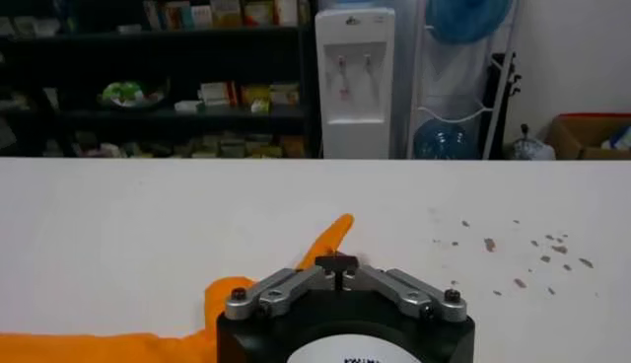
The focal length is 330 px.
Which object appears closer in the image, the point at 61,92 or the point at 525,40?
the point at 525,40

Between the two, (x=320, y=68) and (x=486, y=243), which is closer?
(x=486, y=243)

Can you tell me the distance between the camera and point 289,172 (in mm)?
411

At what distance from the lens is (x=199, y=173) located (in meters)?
0.425

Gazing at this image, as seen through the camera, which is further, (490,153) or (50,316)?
(490,153)

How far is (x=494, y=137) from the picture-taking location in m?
1.526

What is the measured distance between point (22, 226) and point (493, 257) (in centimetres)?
47.6

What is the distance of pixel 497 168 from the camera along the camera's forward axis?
15.14 inches

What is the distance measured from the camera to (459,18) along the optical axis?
1.082 m

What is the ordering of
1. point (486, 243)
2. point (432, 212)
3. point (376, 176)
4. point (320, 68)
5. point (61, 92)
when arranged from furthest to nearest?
point (61, 92) > point (320, 68) > point (376, 176) > point (432, 212) > point (486, 243)

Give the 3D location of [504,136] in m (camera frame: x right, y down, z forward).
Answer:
(0.947, -0.247, 1.660)

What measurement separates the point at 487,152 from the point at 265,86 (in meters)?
1.088

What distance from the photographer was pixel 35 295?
270 mm

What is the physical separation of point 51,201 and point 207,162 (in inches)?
7.35

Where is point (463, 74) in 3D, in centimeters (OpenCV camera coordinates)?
(68.7, -52.4, 154.1)

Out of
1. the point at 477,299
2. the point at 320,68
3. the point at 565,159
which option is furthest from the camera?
the point at 565,159

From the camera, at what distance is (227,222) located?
33.5 cm

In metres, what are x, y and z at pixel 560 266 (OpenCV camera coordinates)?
(0.192, 0.065, 0.257)

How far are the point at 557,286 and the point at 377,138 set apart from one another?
120.0 cm

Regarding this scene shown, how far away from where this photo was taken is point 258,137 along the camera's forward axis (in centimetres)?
180.6

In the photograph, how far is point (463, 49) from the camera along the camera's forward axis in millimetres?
1489

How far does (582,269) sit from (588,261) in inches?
0.49

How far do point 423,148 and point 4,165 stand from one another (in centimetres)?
141.2
